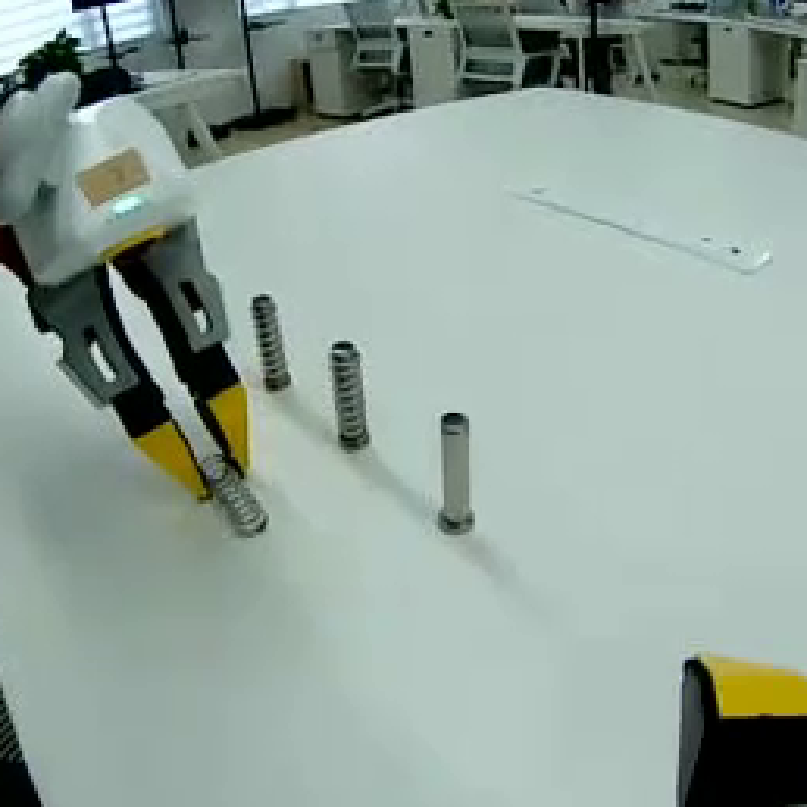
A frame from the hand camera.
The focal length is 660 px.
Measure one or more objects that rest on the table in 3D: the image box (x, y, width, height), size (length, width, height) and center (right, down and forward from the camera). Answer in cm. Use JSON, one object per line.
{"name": "silver metal cylinder", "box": [438, 413, 37, 122], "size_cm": [1.4, 0.5, 5.7], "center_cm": [2.4, 3.3, 28.2]}

